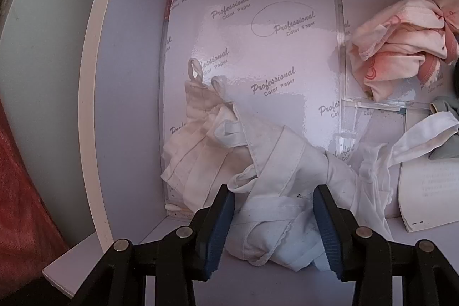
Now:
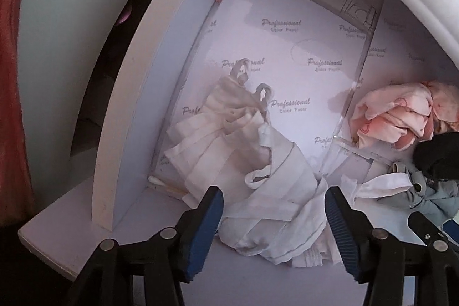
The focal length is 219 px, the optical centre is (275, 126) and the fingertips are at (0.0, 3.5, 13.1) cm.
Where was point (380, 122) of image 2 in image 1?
[384, 58]
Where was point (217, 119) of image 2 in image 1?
[196, 128]
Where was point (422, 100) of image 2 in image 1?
[422, 11]
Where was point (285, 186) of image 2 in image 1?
[280, 180]
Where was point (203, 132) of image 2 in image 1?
[188, 145]
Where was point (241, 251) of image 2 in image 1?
[253, 261]
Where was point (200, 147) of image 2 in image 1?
[189, 161]
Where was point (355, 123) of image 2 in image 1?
[359, 74]
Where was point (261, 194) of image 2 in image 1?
[254, 197]
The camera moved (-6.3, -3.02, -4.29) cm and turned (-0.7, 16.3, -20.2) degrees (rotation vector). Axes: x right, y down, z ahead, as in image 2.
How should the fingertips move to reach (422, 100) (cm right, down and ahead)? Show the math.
In image 1: (422, 11)
Lens distortion: too large to triangulate
Depth ≈ 23.7 cm
Right of the camera ≈ 19.1 cm
Down from the camera ≈ -3.3 cm
From the fingertips = (right, down, depth) - fingertips = (19.1, -3.3, 23.7) - (0.0, 3.5, 13.1) = (19.1, -6.8, 10.6) cm
Between the fingers? no
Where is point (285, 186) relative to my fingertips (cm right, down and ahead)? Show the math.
In image 1: (280, 180)
Lens distortion: small
Corrected for the turn = (280, 180) rotated by (0.7, -16.3, 20.2) degrees = (198, 167)
Shift in x = 198 - 285 = -87 px
Pixels from centre = 198 - 275 = -77 px
Depth = (focal length × move right - pixels from centre × move ahead) / shift = (219 × (-6.3) - (-77) × (-4.29)) / (-87) = (-1379.7 - 330.33) / (-87) = -1710.03 / (-87) = 19.7 cm
Right of the camera ≈ 0.9 cm
Down from the camera ≈ 5.6 cm
From the fingertips = (right, down, depth) - fingertips = (0.9, 5.6, 19.7) - (0.0, 3.5, 13.1) = (0.9, 2.1, 6.6) cm
Between the fingers? no
